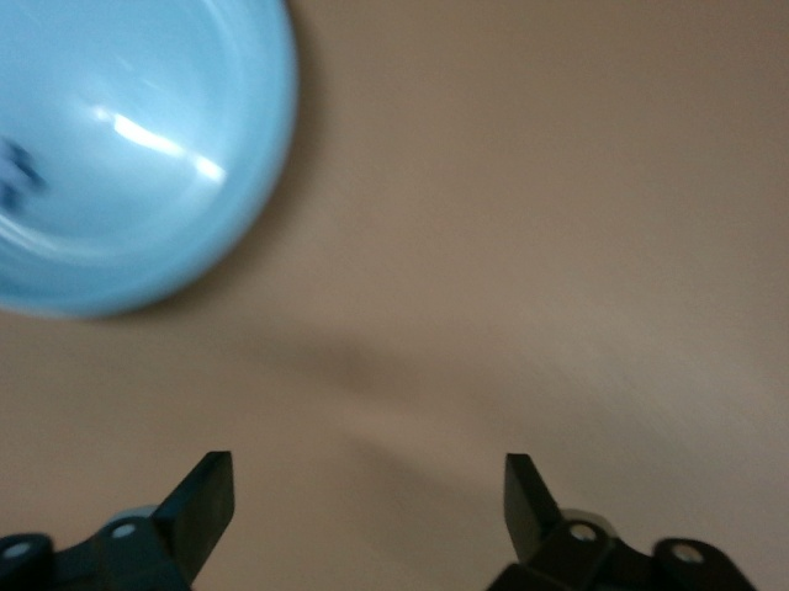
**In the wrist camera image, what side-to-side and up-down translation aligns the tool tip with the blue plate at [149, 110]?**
Left by 102 millimeters / up by 144 millimeters.

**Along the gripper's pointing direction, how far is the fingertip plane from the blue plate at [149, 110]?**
Around 63 millimeters.

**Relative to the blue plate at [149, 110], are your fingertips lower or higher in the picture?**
Lower.

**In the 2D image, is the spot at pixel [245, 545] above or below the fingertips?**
Below.

